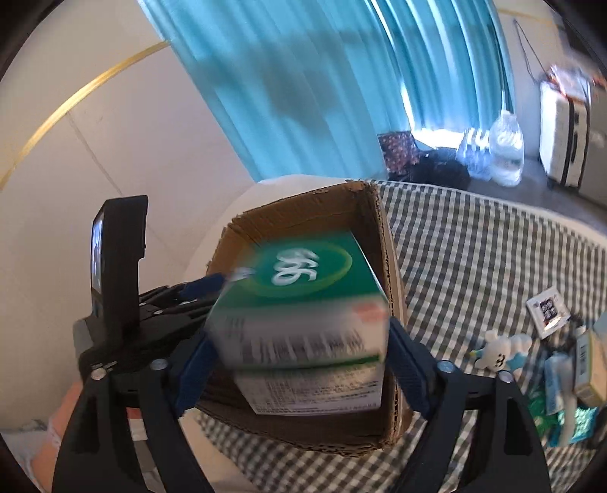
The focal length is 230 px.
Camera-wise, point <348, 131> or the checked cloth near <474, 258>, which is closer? the checked cloth near <474, 258>
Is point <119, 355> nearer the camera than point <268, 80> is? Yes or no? yes
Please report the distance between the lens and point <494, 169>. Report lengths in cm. 98.5 centimeters
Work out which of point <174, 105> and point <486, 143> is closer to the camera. point <174, 105>
